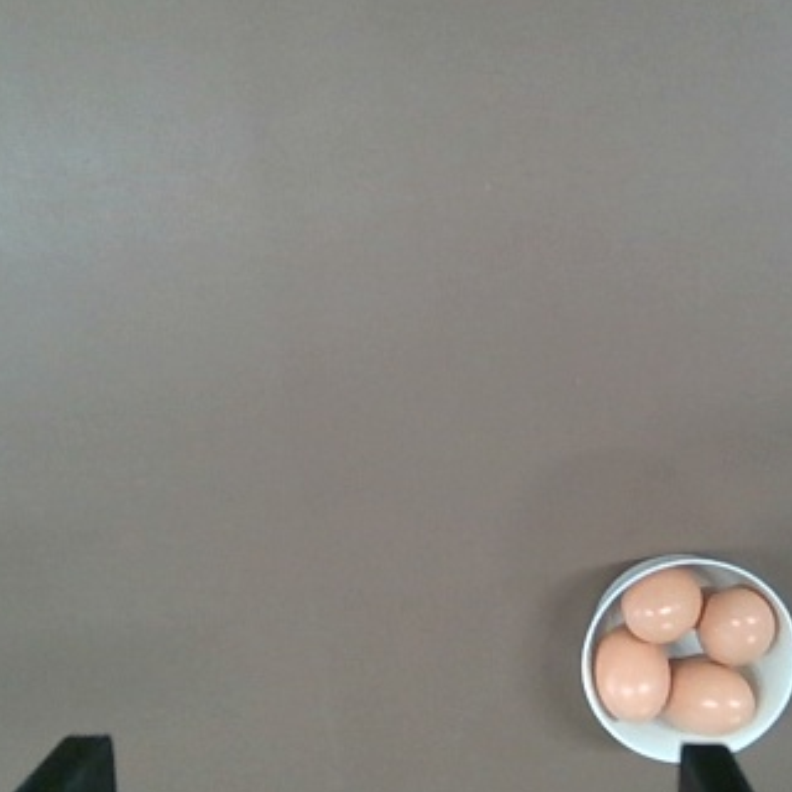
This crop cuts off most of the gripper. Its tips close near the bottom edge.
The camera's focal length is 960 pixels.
### How far past the fingertips, in the pointing direction, is the orange-brown egg @ [714, 696], in meters? Just the number.
0.342

### Looking at this frame, should the TCP go left to align with the orange-brown egg @ [714, 696]? Yes or no?
No

